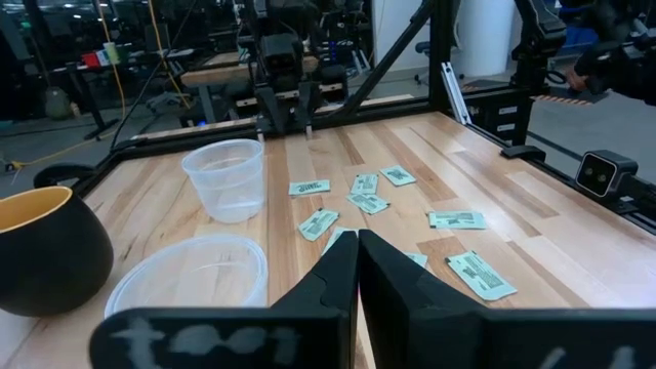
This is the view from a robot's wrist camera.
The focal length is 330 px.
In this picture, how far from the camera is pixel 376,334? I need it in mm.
81 millimetres, roughly.
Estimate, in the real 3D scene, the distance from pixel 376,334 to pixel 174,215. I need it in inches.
18.5 inches
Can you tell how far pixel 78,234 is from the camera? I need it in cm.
Pixel 78,234 sits about 31.6 centimetres away.
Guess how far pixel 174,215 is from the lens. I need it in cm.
Roughly 48.5 centimetres.
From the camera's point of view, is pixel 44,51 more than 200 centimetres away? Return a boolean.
True
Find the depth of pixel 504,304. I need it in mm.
283 millimetres or so.
